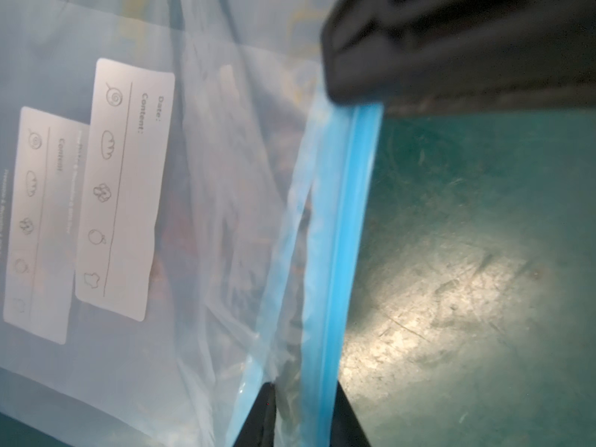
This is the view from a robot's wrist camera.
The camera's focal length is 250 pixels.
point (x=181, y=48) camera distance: 5.0 inches
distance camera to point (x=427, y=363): 5.3 inches
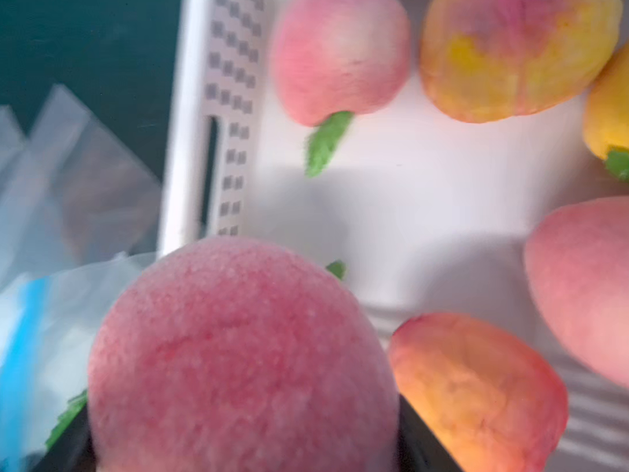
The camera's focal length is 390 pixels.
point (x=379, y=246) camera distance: 9.6 inches
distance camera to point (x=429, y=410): 7.6 inches
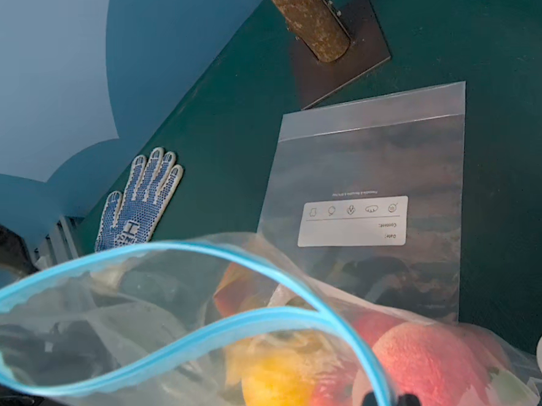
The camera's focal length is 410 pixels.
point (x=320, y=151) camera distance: 21.7 inches
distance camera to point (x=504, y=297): 13.5 inches
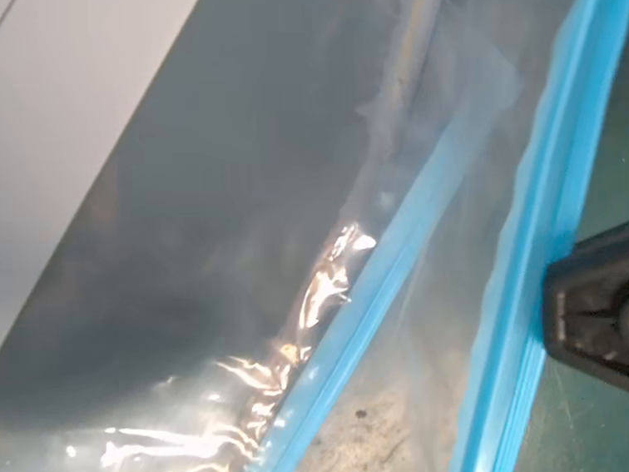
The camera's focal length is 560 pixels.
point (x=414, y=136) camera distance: 6.4 inches
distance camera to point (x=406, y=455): 6.8 inches
